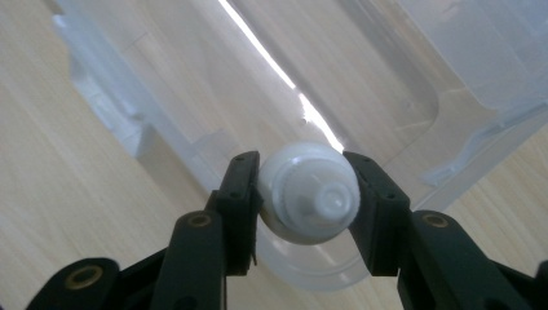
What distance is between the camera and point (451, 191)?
0.781 ft

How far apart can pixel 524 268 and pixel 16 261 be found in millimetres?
422

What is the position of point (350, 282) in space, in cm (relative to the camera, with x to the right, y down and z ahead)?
(6.5, 10.7, 23.4)

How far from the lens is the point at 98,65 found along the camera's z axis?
135 mm

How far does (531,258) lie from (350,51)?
0.775 ft

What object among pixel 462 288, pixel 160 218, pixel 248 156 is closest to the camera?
pixel 462 288

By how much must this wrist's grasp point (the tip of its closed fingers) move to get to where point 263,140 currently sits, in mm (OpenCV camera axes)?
(-18, -19, 122)

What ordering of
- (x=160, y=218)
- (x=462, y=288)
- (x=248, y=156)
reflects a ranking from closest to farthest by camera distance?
(x=462, y=288) → (x=248, y=156) → (x=160, y=218)

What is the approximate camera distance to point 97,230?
22.8 centimetres

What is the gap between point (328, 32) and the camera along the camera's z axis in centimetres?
23.9

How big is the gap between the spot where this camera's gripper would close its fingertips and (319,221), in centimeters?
4.0

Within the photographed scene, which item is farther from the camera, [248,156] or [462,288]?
[248,156]

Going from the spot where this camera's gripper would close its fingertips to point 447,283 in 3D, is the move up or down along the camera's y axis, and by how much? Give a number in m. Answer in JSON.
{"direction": "down", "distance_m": 0.017}

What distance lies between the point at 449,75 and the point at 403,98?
0.045 meters

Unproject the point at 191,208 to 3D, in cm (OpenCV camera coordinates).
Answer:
(-6.7, 4.4, 23.1)

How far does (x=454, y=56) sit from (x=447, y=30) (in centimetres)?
2.3

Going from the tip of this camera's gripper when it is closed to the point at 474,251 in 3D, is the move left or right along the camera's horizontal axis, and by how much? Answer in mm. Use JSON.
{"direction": "right", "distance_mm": 33}

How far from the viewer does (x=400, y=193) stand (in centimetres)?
7.7

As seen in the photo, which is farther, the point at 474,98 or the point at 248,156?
the point at 474,98

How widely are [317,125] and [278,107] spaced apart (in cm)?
3.6

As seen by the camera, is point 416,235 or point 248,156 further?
point 248,156

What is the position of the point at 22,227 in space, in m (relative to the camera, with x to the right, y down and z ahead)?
(-0.203, 0.059, 0.226)

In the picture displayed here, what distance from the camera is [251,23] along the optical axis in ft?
0.778

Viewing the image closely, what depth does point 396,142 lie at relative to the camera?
0.238 metres

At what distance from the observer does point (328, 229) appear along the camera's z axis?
0.076 meters

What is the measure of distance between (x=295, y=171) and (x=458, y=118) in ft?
0.738

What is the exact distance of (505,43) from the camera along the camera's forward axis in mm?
244
